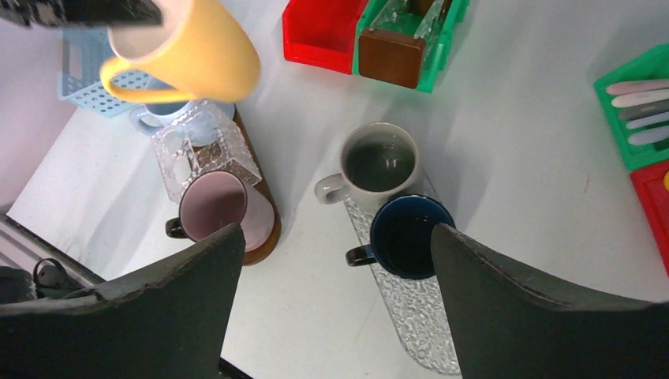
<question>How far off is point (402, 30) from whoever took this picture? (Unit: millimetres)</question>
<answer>about 523 millimeters</answer>
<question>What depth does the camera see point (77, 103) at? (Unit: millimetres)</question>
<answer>about 569 millimeters</answer>
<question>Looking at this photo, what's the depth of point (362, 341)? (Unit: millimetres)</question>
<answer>about 411 millimeters</answer>
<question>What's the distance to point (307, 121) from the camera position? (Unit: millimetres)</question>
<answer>about 525 millimeters</answer>
